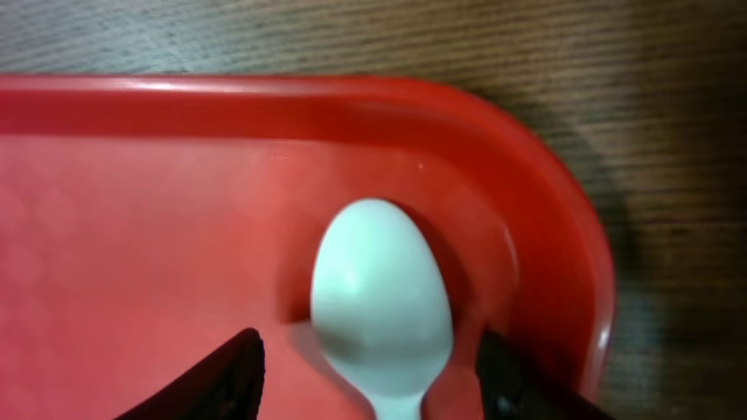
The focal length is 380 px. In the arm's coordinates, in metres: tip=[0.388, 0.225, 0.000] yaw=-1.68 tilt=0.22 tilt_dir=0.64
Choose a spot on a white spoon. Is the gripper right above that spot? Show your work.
White spoon: at (379, 301)
Spot straight below the gripper: (369, 348)
Error right in the image ≈ 0.002 m
Error up in the image ≈ 0.015 m
Image right, in the arm's axes = (cos(yaw), sin(yaw)) = (cos(-1.68), sin(-1.68)) = (-0.109, -0.994)
Image up, in the arm's axes = (-sin(yaw), cos(yaw)) = (0.994, -0.109)
Move = error right × image right + error up × image up = 0.002 × (-0.109, -0.994) + 0.015 × (0.994, -0.109) = (0.015, -0.004) m
Target = tip + move = (0.388, 0.225) + (0.015, -0.004) = (0.403, 0.221) m
Distance to move = √(0.015² + (-0.004)²) = 0.016 m
Lined up (within 0.02 m)? 0.016 < 0.02, so yes
